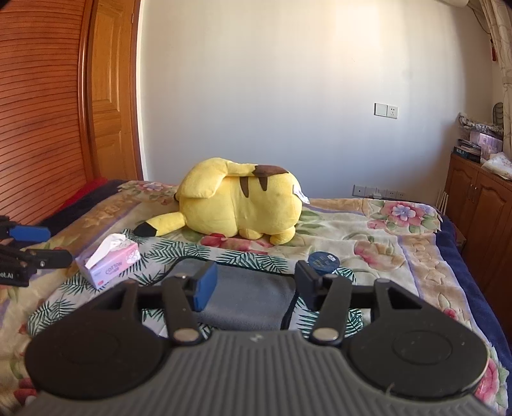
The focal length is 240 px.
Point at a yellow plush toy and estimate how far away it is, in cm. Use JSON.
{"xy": [224, 197], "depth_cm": 68.2}
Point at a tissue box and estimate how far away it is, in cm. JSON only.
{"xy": [123, 256], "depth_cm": 49.6}
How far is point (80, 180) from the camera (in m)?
0.814
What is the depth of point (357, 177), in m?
1.544
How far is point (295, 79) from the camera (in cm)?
137.6
